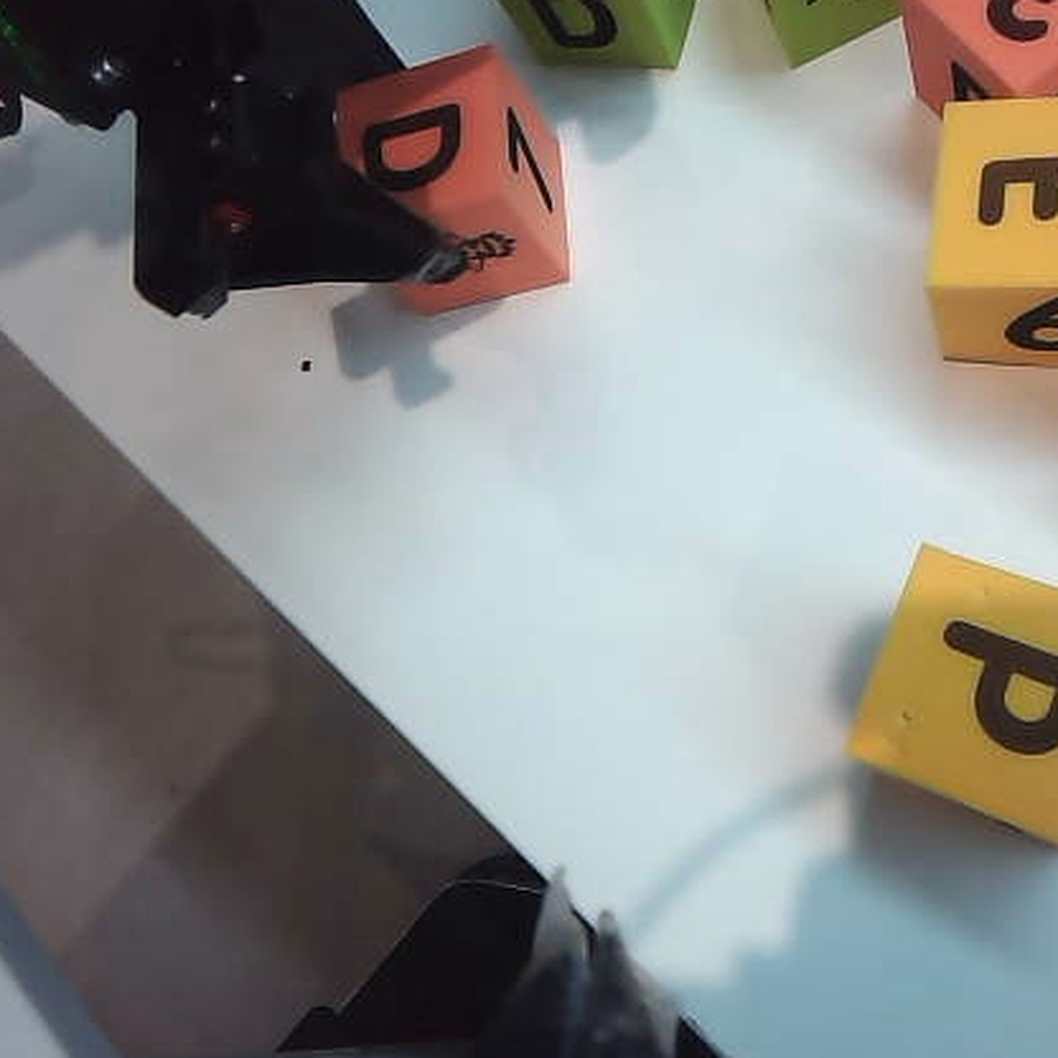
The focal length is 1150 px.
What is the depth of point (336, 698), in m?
1.203
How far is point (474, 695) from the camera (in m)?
0.333
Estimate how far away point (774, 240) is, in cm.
34.9
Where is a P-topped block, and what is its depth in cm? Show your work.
Pixel: (1003, 672)
Edges: (959, 800), (1034, 584)
Apparent span = sqrt((1034 - 959)^2 + (800 - 584)^2) = 229 px
Physical span: about 4.9 cm
Depth = focal length * physical span / apparent span = 1150 * 4.9 / 229 = 24.6 cm
